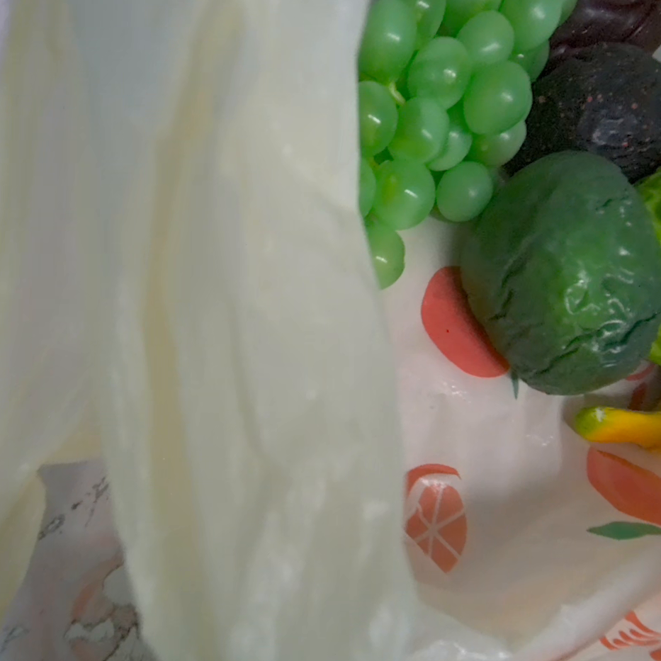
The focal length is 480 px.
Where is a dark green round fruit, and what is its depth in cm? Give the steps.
Position in the image: (562, 259)
Endpoints: (509, 179), (631, 373)
Size in the image = sqrt((631 - 509)**2 + (373 - 179)**2) = 229 px
Real size ~ 6.1 cm
Depth = focal length * real size / size in the image = 480 * 6.1 / 229 = 12.8 cm
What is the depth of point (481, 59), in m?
0.13
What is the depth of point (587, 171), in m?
0.14
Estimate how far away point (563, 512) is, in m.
0.15
